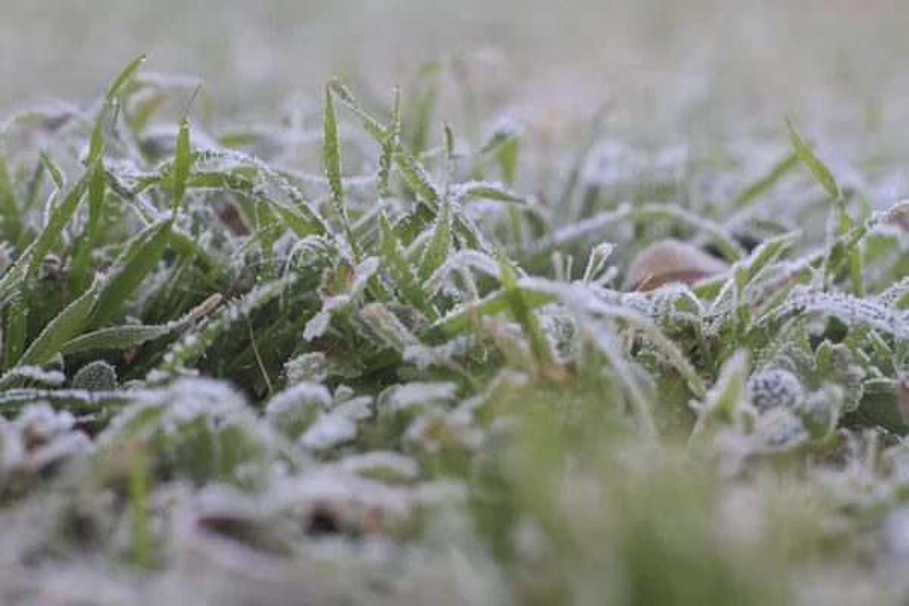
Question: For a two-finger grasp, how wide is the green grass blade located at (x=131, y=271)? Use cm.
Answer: Roughly 0.6 cm.

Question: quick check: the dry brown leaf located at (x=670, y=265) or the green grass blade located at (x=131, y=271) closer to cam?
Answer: The green grass blade, I think.

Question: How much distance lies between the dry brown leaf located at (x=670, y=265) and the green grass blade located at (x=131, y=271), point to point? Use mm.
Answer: About 125 mm apart.

